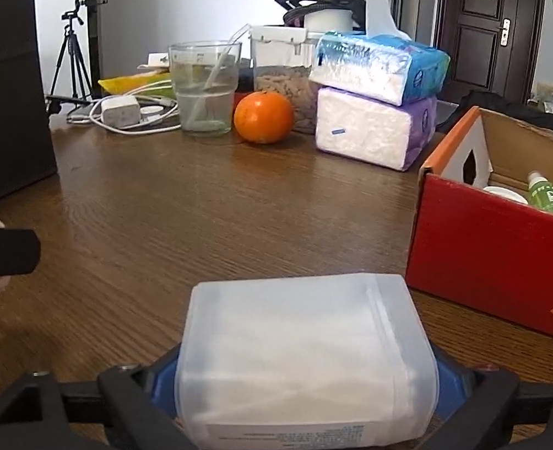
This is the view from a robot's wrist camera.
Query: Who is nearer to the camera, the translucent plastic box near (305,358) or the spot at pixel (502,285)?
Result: translucent plastic box near (305,358)
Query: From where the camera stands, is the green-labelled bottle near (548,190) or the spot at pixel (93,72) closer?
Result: green-labelled bottle near (548,190)
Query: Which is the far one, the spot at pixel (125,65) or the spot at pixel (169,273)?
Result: spot at pixel (125,65)
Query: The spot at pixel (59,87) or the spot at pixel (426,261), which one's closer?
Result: spot at pixel (426,261)
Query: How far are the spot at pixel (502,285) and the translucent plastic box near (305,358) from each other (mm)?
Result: 134
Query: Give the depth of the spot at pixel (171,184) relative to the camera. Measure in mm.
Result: 350
